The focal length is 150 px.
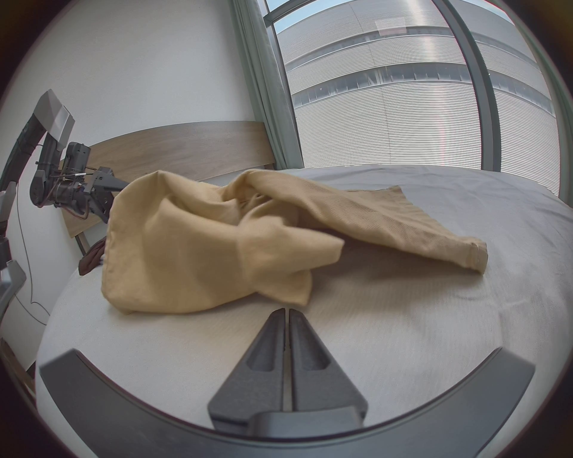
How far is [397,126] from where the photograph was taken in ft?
2.427

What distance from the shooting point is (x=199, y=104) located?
0.813 m

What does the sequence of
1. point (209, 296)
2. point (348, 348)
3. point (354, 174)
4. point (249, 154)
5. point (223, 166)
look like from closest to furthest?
1. point (348, 348)
2. point (209, 296)
3. point (354, 174)
4. point (223, 166)
5. point (249, 154)

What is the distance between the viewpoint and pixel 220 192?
10.9 centimetres

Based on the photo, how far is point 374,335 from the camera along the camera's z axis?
0.063 metres

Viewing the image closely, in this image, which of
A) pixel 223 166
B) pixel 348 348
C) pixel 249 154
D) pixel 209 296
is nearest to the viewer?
pixel 348 348

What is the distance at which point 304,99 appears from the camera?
1012 millimetres

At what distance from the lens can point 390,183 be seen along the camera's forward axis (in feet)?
1.047

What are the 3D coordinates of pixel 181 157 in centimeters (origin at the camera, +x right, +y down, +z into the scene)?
(-62.2, -42.6, 75.3)

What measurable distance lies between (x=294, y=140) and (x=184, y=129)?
797mm

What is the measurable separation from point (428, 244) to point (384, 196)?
0.198 metres

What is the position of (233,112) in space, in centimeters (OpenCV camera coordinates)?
(-43.0, -94.5, 103.2)

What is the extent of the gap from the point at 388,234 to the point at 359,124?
1.178m

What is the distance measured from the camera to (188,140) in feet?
2.514

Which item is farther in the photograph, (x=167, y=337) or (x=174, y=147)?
(x=174, y=147)

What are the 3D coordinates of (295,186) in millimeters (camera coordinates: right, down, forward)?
(5, -21, 76)

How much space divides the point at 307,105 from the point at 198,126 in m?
0.833

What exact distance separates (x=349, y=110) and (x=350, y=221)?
48.08 inches

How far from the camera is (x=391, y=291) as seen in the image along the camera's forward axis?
0.271 ft

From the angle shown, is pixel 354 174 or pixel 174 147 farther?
pixel 174 147

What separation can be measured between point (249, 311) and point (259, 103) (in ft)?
4.976

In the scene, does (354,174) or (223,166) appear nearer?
(354,174)

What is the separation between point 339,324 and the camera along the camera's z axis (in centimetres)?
7.5
